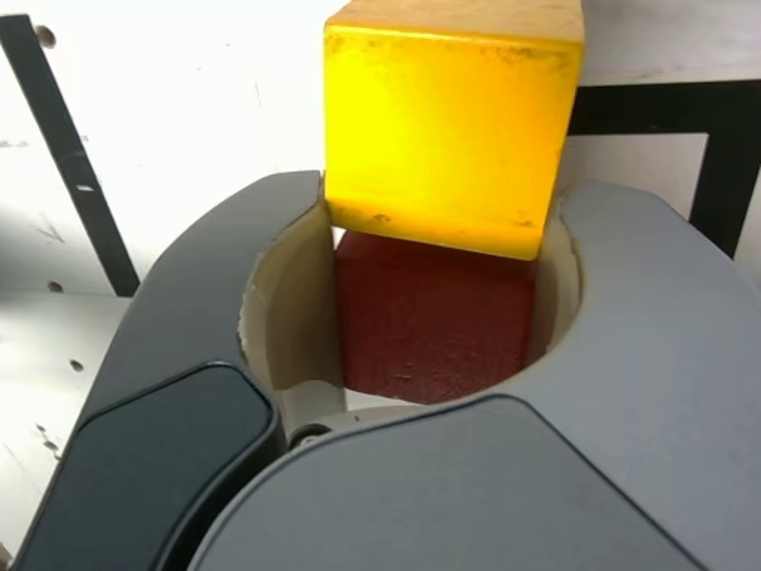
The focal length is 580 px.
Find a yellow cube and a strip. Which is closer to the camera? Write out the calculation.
Yellow cube: at (450, 78), depth ~ 9.2 cm
Strip: at (14, 29), depth ~ 23.8 cm
Depths: 9.2 < 23.8
Closer to the camera: yellow cube
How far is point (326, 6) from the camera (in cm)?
20.2
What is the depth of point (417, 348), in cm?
12.0
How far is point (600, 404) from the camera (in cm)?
6.1
